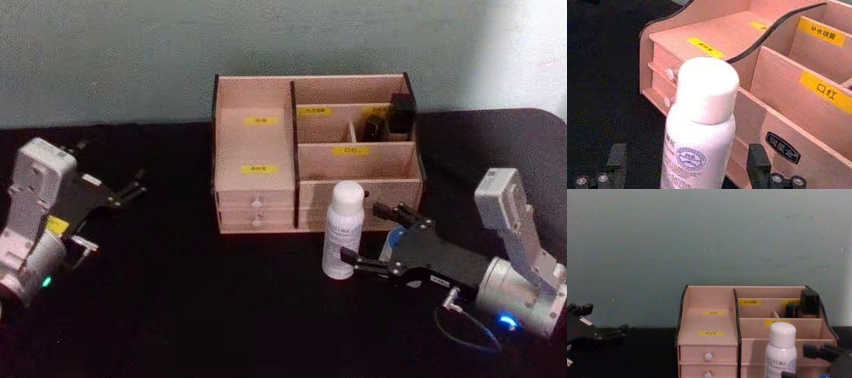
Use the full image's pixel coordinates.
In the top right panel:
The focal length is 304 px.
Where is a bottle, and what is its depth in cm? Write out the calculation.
Pixel: (698, 134)
Endpoints: (665, 135), (732, 141)
Size in pixels = sqrt((732 - 665)**2 + (141 - 135)**2) = 67 px
Real size ~ 4.1 cm
Distance = focal length * real size / size in pixels = 304 * 4.1 / 67 = 18.6 cm
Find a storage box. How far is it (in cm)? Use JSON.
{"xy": [798, 80], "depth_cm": 26.9}
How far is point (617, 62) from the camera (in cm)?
45.0
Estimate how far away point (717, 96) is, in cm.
15.9
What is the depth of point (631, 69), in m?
0.436
